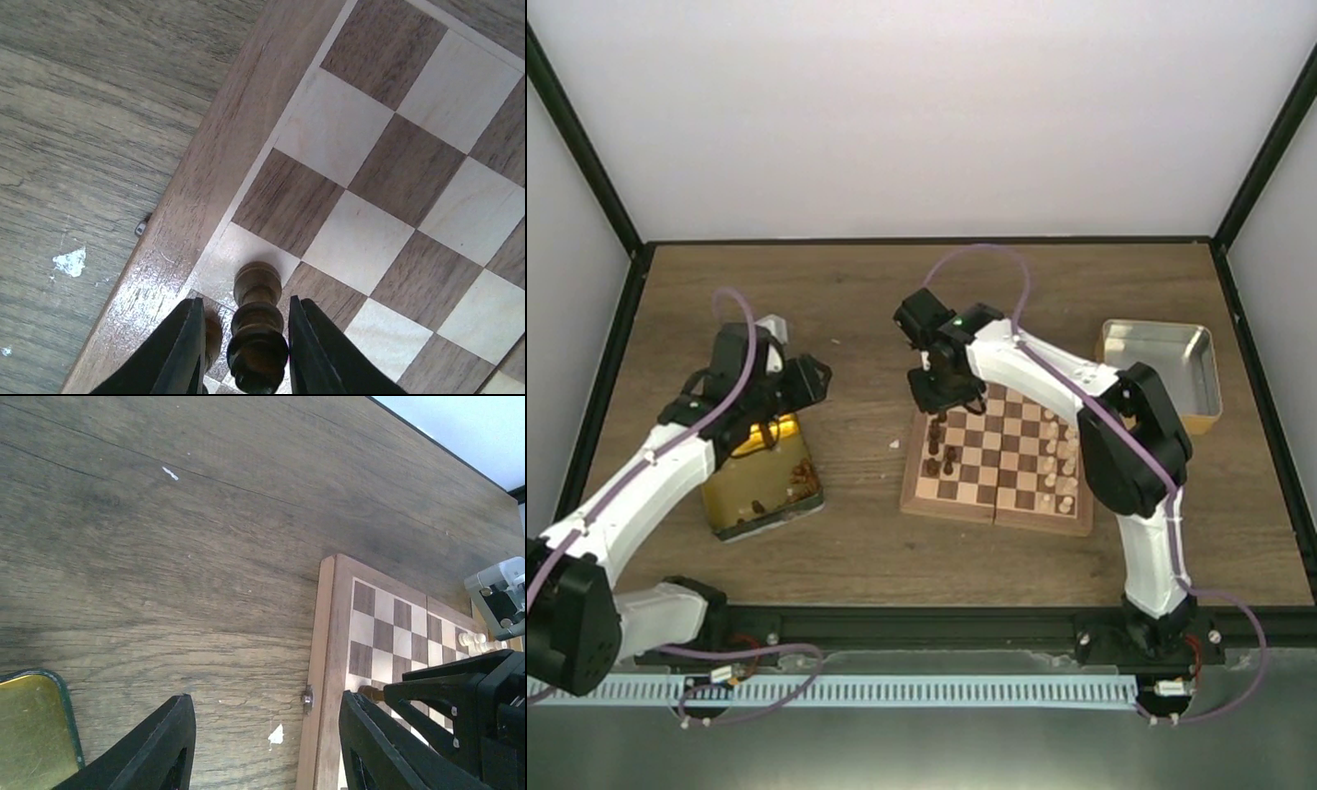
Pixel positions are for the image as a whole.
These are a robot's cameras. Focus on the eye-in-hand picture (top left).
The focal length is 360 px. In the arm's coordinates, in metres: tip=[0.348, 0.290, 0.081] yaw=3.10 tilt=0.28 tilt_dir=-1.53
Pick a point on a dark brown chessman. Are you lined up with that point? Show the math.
Dark brown chessman: at (259, 337)
Where the gripper would land: (246, 320)
Offset right in the image ≈ 0.003 m
Offset up in the image ≈ -0.002 m
Image right, in the arm's axes = (cos(yaw), sin(yaw)) = (cos(3.10), sin(3.10)) = (-0.999, 0.042)
Image up, in the arm's axes = (-sin(yaw), cos(yaw)) = (-0.042, -0.999)
Move = offset right × image right + offset up × image up = 0.003 × (-0.999, 0.042) + (-0.002) × (-0.042, -0.999) = (-0.003, 0.002) m
New position = tip + move = (0.348, 0.290) + (-0.003, 0.002) = (0.345, 0.292) m
Length of the move = √((-0.003)² + 0.002²) = 0.004 m
Lined up (within 0.02 m)? 0.004 < 0.02, so yes
